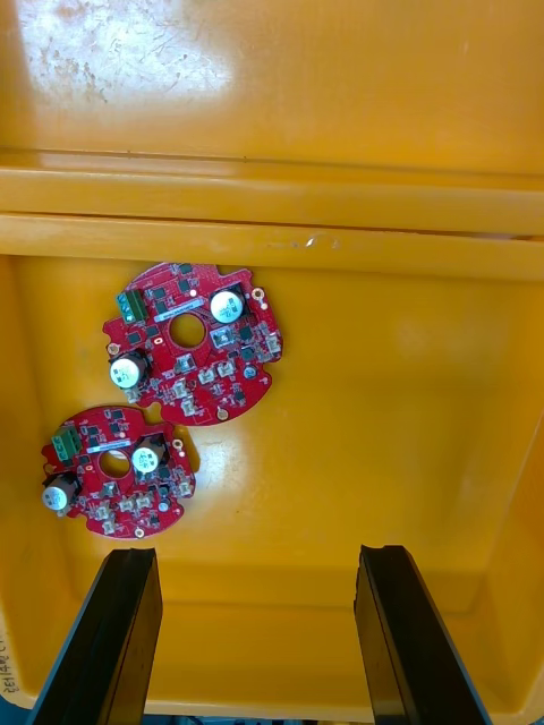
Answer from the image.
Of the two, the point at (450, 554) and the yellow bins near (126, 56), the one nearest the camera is the yellow bins near (126, 56).
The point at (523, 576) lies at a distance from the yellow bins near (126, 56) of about 361 mm.
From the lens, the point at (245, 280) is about 230 mm away.
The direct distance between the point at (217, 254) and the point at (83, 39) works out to 121 mm.
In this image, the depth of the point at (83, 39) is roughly 192 mm.
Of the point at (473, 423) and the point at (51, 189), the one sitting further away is the point at (473, 423).
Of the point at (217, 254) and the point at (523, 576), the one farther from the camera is the point at (523, 576).
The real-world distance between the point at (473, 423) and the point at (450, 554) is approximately 108 mm.
